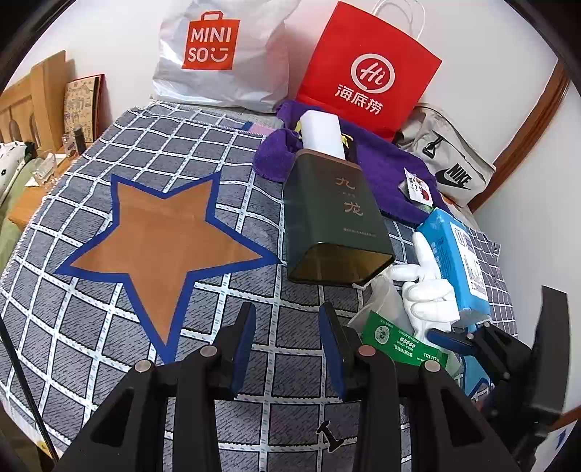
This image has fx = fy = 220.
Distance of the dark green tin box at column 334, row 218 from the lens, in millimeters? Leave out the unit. 162
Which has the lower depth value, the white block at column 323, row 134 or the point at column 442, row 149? white block at column 323, row 134
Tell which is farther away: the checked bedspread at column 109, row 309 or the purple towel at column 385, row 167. purple towel
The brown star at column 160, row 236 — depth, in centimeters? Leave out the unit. 17.1
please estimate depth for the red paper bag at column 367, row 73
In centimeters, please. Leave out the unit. 29.1
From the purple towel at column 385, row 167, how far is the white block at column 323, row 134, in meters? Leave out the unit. 0.195
